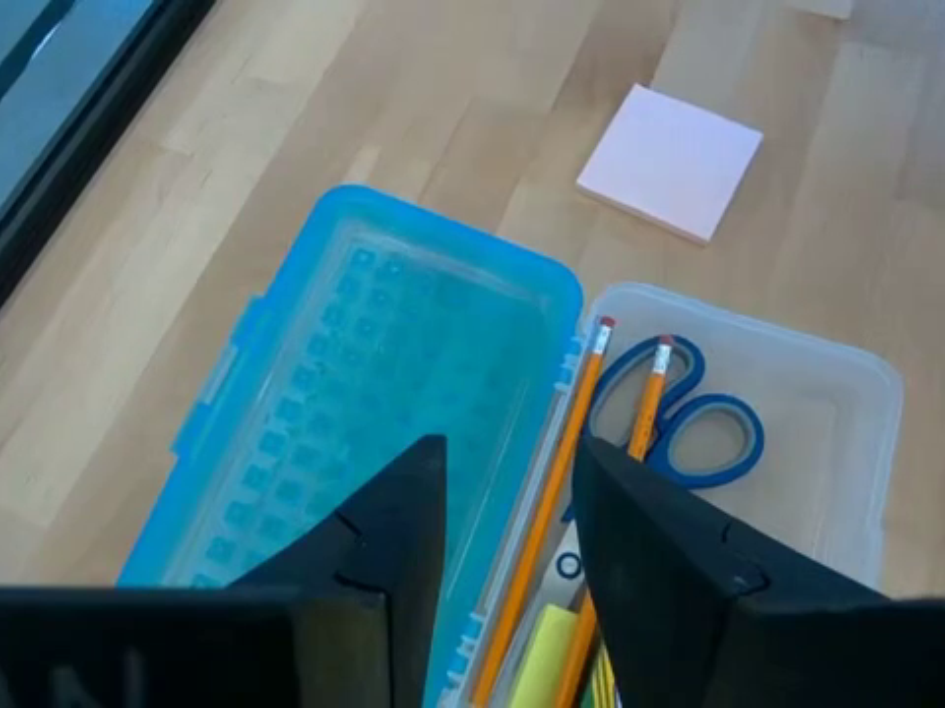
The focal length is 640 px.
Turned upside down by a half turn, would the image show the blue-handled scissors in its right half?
no
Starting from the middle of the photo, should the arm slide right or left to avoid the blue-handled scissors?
left
